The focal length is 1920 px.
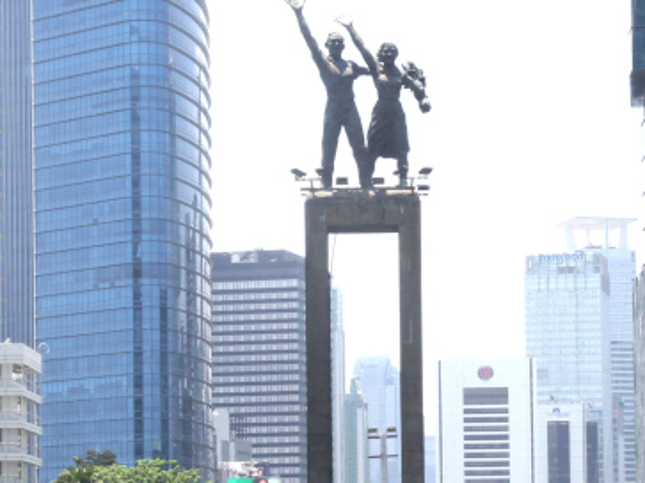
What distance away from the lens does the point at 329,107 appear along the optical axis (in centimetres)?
4237

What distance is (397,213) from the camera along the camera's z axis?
4172 centimetres

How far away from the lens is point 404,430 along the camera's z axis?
3887cm

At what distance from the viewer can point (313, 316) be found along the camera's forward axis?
40743mm

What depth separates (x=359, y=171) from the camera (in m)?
42.0

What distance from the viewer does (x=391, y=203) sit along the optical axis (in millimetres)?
41800

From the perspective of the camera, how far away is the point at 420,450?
3909cm

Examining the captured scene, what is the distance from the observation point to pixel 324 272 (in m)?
41.4
